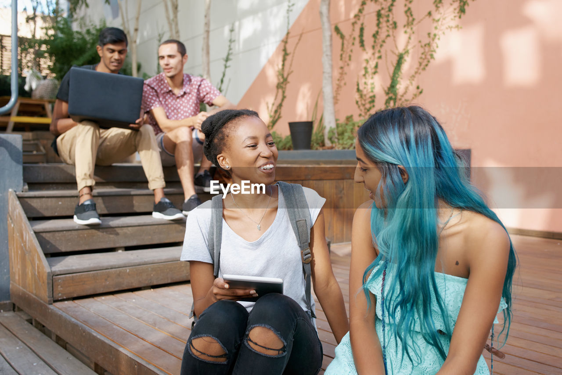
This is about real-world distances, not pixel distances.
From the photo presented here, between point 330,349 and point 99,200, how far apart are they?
6.99 ft

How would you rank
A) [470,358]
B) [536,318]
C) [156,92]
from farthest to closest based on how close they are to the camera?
[156,92] → [536,318] → [470,358]

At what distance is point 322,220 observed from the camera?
5.20 ft

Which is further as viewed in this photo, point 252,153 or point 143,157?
point 143,157

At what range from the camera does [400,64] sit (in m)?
6.01

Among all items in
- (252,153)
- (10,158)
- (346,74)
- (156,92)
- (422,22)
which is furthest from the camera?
(346,74)

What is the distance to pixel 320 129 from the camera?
6.91m

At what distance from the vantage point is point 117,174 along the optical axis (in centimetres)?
380

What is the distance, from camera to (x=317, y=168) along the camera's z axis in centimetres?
428

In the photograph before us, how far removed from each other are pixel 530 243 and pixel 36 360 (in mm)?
4054

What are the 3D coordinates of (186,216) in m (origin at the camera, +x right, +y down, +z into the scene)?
(-0.66, 0.21, 3.40)

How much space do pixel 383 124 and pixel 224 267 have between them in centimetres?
67

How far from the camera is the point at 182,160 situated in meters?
3.52

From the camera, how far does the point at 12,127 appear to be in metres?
8.55

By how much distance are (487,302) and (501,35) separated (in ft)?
15.0

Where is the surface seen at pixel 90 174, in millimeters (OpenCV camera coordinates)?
(-1260, -83, 3201)

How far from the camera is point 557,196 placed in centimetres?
466

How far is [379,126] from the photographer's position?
121 centimetres

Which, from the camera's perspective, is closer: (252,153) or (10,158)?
(252,153)

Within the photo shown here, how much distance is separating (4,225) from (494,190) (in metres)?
4.49

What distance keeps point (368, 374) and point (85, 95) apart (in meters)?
2.73

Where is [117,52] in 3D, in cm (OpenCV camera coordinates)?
(-122, -101, 362)

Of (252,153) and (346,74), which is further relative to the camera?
(346,74)
